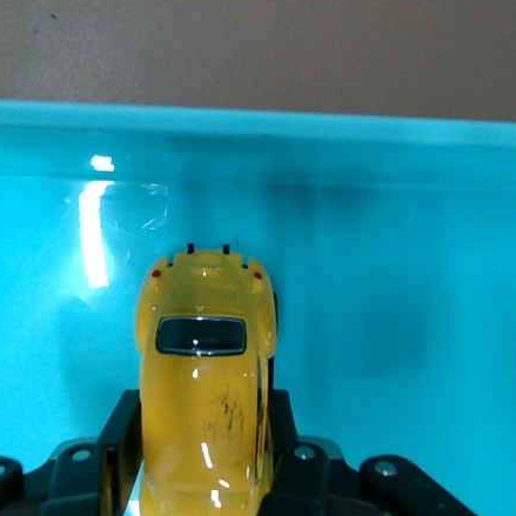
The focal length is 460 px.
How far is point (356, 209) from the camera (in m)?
0.175
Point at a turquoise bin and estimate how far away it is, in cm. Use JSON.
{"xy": [431, 249], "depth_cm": 18.0}
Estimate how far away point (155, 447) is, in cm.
13.6
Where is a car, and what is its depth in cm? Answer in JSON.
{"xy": [207, 305], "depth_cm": 14.0}
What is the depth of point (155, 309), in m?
0.142
